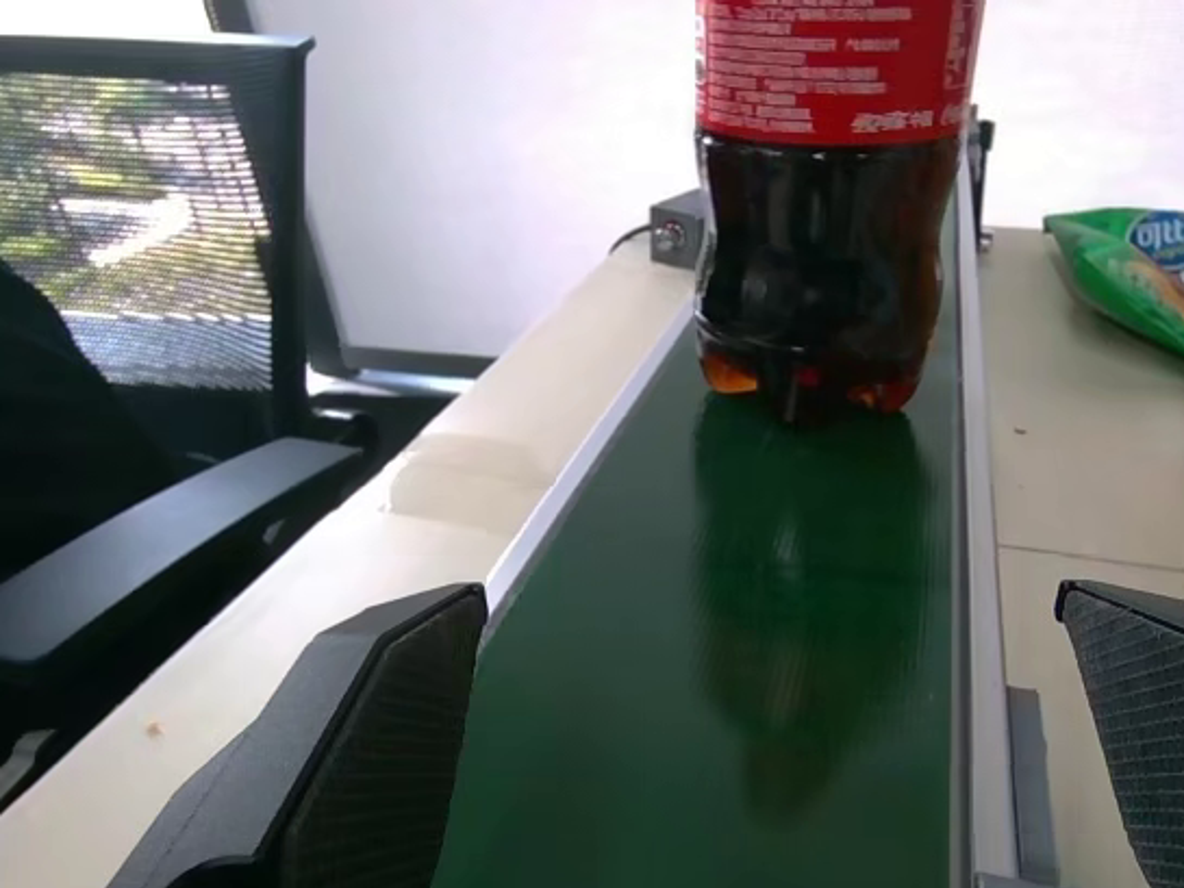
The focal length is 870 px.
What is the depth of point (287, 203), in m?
0.63
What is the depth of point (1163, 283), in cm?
40.8
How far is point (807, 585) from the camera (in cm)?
15.7
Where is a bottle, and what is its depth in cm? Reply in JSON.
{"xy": [833, 103], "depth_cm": 17.1}
